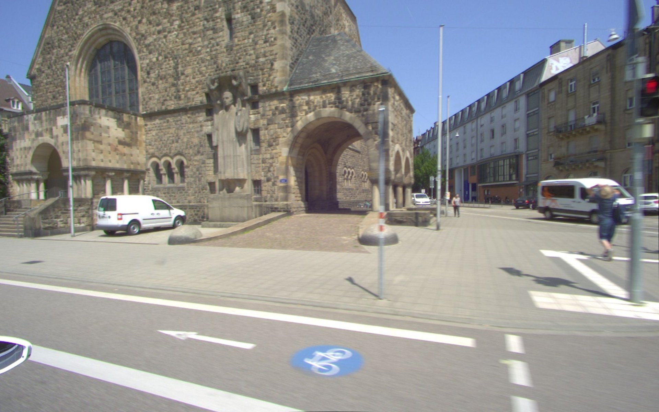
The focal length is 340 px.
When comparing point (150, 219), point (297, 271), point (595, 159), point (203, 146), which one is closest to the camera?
point (297, 271)

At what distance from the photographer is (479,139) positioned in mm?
62870

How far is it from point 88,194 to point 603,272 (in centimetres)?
2257

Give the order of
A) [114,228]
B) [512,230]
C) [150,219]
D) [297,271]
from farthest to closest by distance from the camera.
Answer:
[150,219]
[114,228]
[512,230]
[297,271]

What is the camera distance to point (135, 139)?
20.9 meters

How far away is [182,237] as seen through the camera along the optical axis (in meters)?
12.3

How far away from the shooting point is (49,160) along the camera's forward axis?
21.0m

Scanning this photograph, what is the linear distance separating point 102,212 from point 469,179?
64512mm

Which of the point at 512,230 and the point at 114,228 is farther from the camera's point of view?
the point at 114,228

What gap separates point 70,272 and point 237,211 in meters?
10.4

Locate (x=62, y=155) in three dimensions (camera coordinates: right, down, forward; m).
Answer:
(-17.92, -3.64, 22.62)

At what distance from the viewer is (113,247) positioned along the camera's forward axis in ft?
38.8

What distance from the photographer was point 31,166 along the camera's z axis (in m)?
20.4

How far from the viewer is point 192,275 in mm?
7395

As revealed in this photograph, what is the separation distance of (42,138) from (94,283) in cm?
1852

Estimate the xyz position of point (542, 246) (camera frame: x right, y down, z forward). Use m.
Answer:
(6.42, 1.00, 10.18)

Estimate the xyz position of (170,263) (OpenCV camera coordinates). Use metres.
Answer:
(-4.13, 1.27, 8.74)

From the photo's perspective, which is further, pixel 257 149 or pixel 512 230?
pixel 257 149

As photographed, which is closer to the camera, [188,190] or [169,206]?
[169,206]

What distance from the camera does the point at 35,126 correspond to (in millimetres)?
19990

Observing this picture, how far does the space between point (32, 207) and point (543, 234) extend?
26.7 meters

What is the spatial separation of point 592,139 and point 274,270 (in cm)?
4245

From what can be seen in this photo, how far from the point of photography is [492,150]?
5857 centimetres
